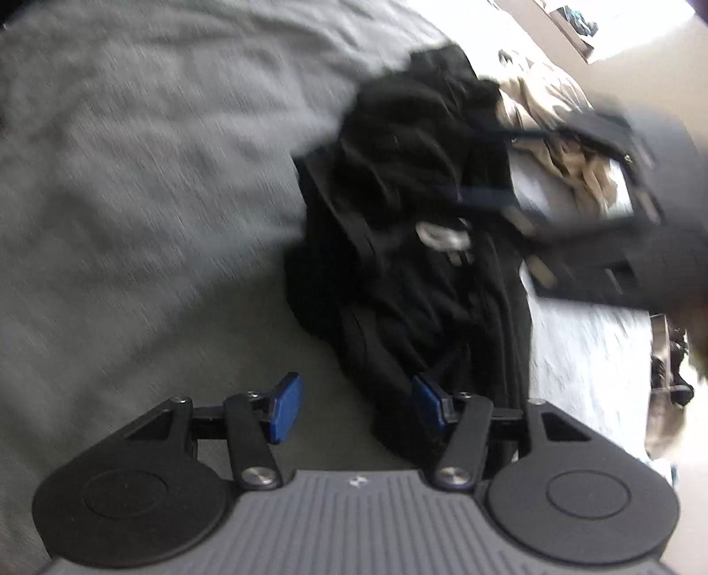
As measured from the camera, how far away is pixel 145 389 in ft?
0.437

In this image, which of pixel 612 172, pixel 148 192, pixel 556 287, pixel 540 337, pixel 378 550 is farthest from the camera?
pixel 612 172

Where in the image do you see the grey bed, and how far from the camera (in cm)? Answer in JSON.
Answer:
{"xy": [133, 199], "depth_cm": 14.7}

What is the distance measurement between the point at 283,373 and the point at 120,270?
10.5 centimetres

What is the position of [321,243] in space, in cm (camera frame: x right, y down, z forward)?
(-1.9, -3.4, 18.2)

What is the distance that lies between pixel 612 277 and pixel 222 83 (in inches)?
10.45

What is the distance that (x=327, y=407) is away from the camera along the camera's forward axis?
183 millimetres

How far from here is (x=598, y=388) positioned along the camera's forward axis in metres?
0.405

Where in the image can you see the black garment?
(421, 248)

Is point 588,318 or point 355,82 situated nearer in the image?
point 355,82

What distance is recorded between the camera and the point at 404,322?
0.186 metres

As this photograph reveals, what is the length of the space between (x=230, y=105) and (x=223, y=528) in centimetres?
24.0

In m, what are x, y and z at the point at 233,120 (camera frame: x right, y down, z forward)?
(-0.083, -0.124, 0.190)

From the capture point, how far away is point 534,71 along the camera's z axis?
1.474 feet

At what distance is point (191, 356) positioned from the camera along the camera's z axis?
151 mm

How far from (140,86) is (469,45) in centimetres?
54.5

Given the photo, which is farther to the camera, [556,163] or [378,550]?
[556,163]

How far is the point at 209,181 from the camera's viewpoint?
6.85 inches

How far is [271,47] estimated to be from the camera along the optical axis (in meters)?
0.221
